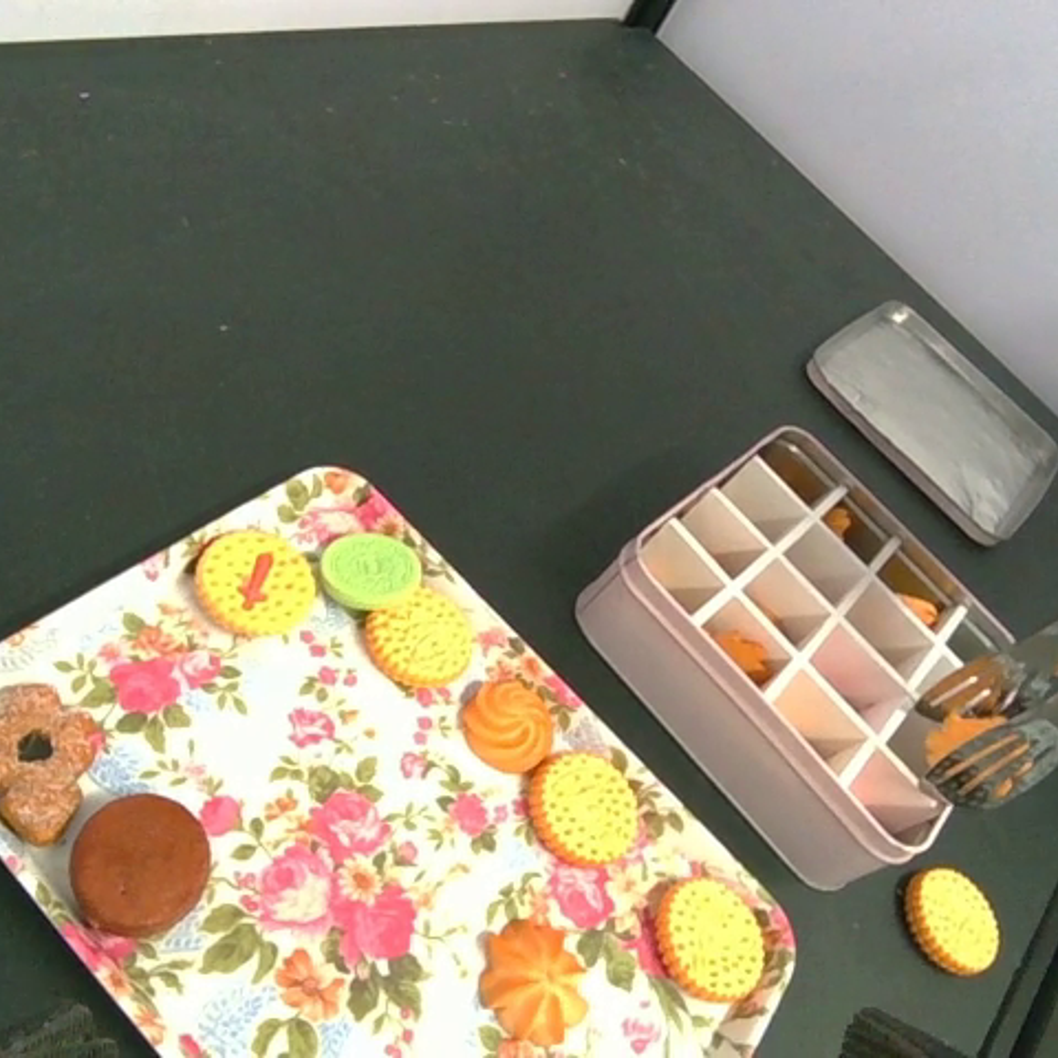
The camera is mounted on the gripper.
If the robot was trying to centre the pink divided box near column 739, row 567, did its aim overshoot to the left?
(a) yes
(b) no
Answer:
a
Which side border of the image, left or right, has less space between it and the pink divided box near column 739, row 567?
(a) right
(b) left
Answer:
a
